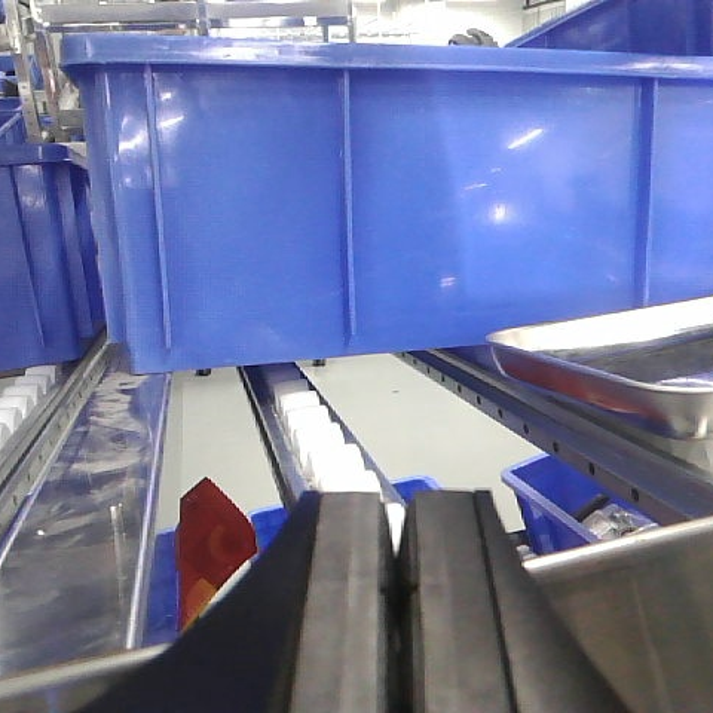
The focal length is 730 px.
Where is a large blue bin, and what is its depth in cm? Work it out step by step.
Location: (446, 195)
Edges: (451, 49), (451, 345)
Apparent span = 345 − 49 = 296 px
Actual span ≈ 17.2 cm
Depth = focal length × actual span ÷ apparent span = 730 × 17.2 ÷ 296 = 42.4 cm
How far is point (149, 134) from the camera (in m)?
0.38
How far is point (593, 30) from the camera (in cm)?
73.5
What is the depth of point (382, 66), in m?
0.39
